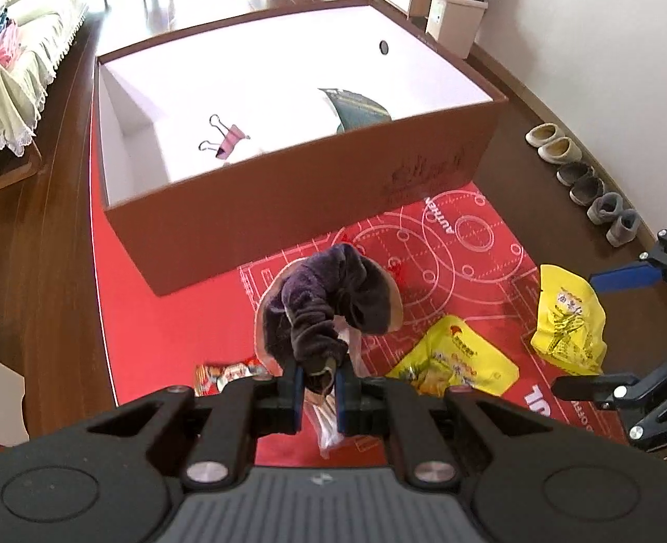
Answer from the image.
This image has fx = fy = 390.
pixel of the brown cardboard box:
(308, 206)
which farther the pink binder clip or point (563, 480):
the pink binder clip
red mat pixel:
(147, 310)
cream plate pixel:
not in frame
